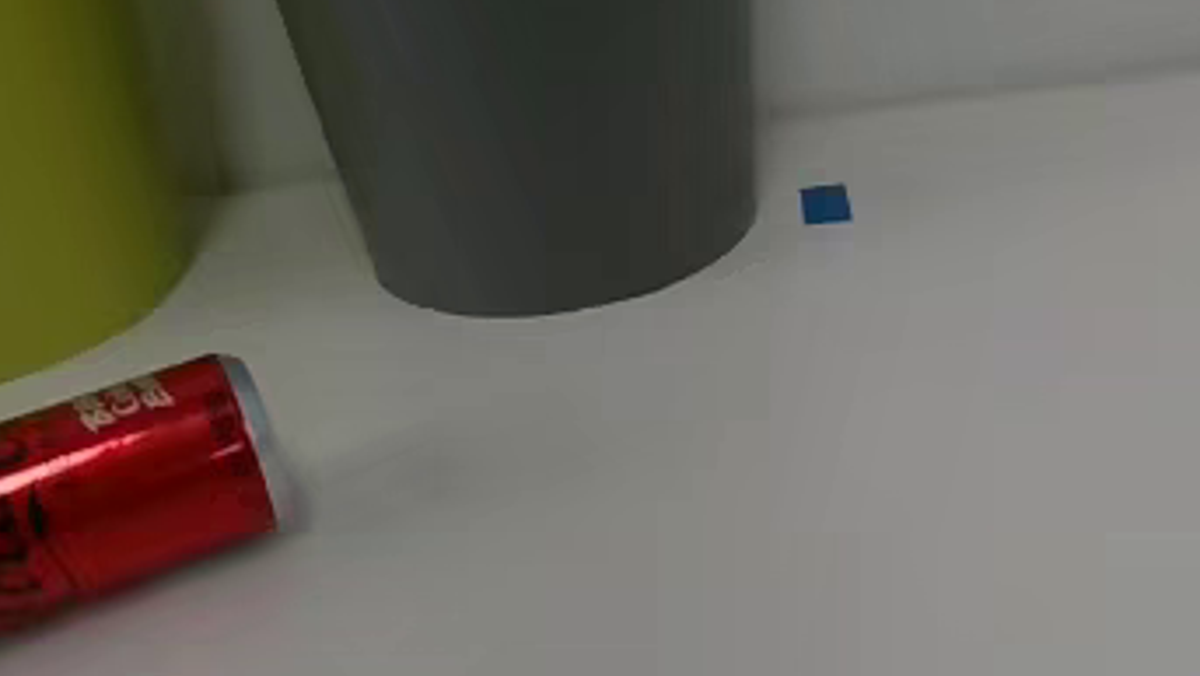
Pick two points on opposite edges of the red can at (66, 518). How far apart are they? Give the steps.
Physical size ≈ 5.1 cm
Endpoints: (32, 415), (93, 598)
Size in pixels = √((93 − 32)² + (598 − 415)²) = 193 px
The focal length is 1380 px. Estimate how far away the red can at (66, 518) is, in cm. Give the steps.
Depth = focal length × physical size ÷ size in pixels = 1380 × 5.1 ÷ 193 = 36.5 cm
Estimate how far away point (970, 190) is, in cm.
55.1
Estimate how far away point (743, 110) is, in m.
0.52
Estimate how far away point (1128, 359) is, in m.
0.42
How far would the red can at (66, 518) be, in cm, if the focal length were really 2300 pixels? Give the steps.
Depth = focal length × physical size ÷ size in pixels = 2300 × 5.1 ÷ 193 = 60.8 cm
